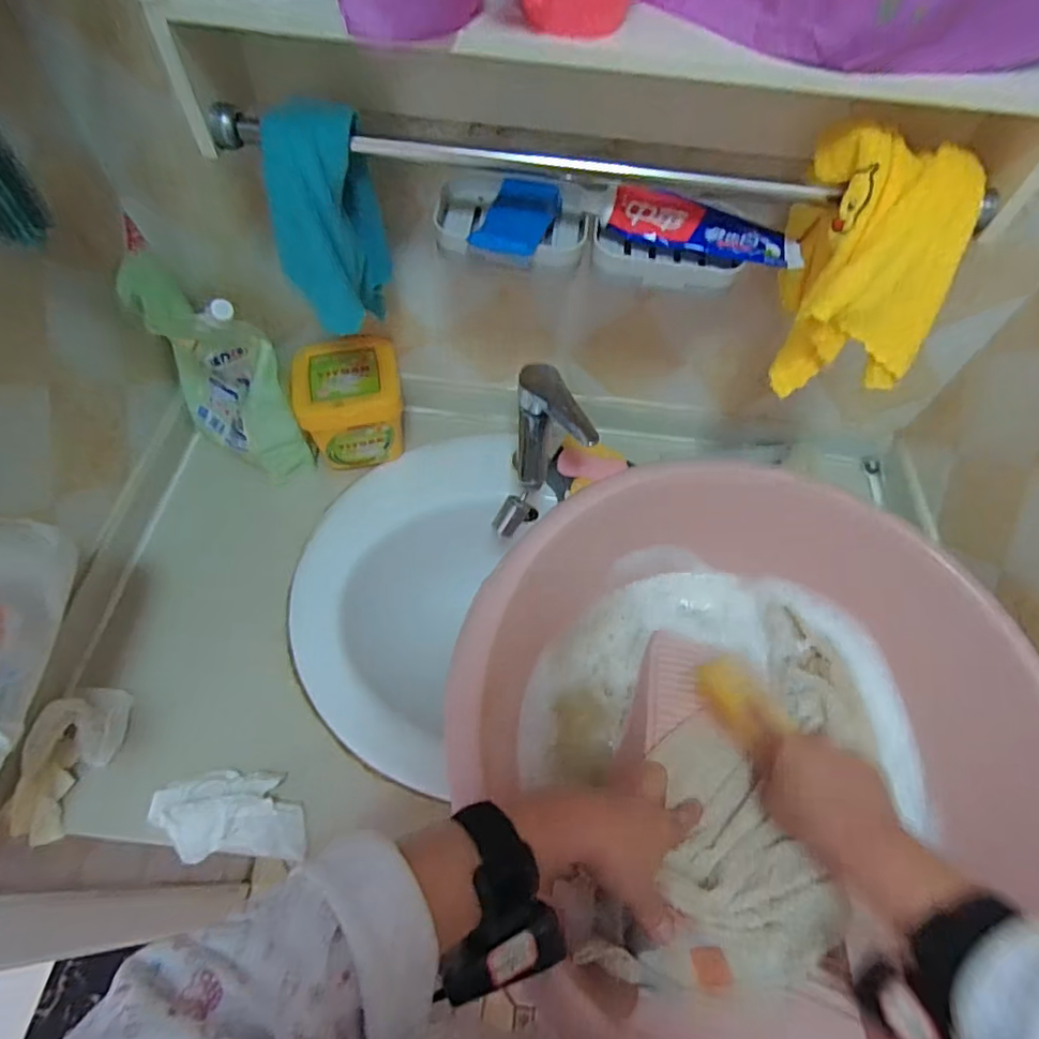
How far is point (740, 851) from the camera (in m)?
0.441
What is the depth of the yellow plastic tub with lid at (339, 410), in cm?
72.2
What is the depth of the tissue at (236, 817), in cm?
53.1
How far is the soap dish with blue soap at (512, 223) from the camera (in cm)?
51.1
